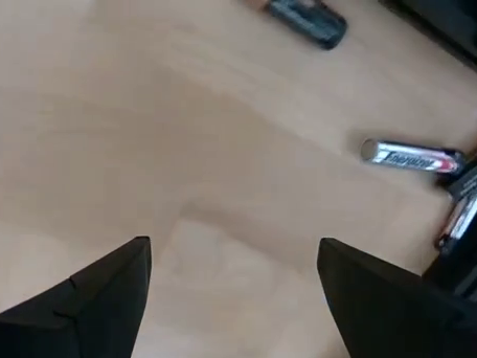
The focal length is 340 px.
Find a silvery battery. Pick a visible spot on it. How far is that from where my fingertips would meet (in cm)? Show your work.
Where the fingertips would meet: at (239, 247), depth ≈ 10.9 cm
Silvery battery: at (412, 158), depth ≈ 15.6 cm
Ahead = object depth - fingertip depth = 15.6 - 10.9 = 4.7 cm
Right of the fingertips ≈ 8.5 cm
Down from the fingertips ≈ -3.3 cm
Distance = √(ahead² + right² + down²) = √(4.7² + 8.5² + (-3.3)²) = 10.3 cm
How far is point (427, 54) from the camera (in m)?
0.14
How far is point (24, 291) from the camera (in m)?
0.17
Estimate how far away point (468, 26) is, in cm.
13.2
